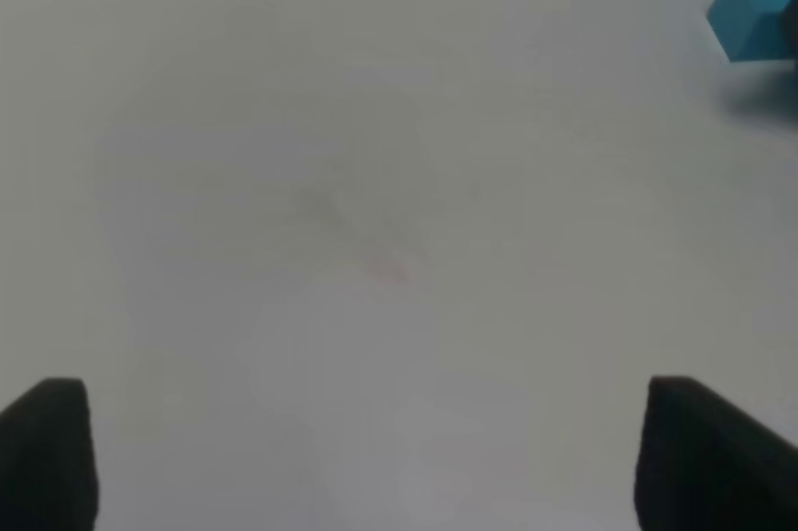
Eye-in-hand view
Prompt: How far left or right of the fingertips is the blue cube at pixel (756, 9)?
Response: 0.224 metres right to line up with the blue cube at pixel (756, 9).

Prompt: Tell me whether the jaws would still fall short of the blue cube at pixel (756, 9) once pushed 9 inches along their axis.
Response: Yes

